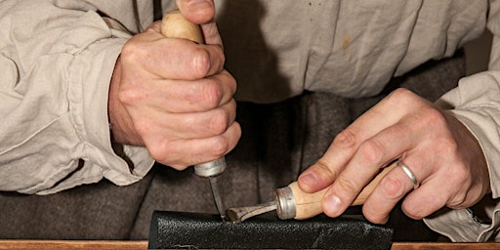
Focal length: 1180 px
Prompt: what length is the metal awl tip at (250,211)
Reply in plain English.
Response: At full length, the metal awl tip at (250,211) measures close to 3.5 cm.

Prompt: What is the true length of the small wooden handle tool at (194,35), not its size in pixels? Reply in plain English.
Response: The span of the small wooden handle tool at (194,35) along its longest direction is 14.5 cm.

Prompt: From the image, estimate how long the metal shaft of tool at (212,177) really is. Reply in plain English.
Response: The longest measurement of the metal shaft of tool at (212,177) is around 4.2 cm.

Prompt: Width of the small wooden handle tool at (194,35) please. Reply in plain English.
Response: To grasp the small wooden handle tool at (194,35), the gripper must open about 2.6 cm.

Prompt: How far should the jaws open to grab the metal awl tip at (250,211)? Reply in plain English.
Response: Measured across, the metal awl tip at (250,211) comes to 0.8 cm.

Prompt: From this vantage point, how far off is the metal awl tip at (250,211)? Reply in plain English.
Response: The metal awl tip at (250,211) has a depth from the camera of 83.4 cm.

